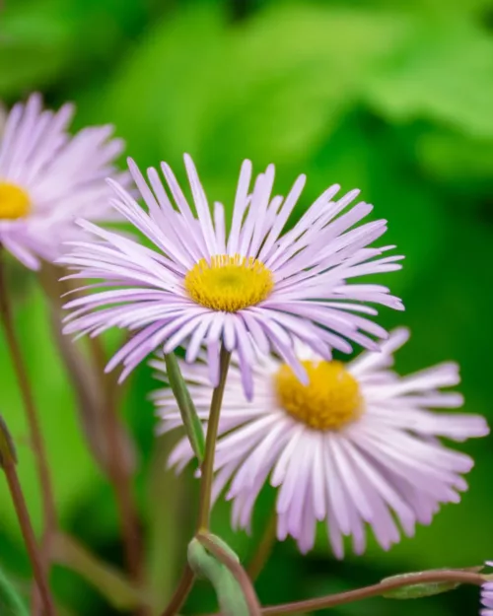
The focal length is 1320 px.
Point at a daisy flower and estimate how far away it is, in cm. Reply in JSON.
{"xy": [233, 273], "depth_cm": 17.9}
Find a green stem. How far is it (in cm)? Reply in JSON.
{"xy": [373, 591], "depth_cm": 16.4}
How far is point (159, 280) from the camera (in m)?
0.17
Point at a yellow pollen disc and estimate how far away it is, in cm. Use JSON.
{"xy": [229, 283], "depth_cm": 17.6}
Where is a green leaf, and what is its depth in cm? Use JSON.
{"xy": [185, 406], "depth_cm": 16.5}
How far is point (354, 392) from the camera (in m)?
0.22
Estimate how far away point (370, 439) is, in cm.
21.1
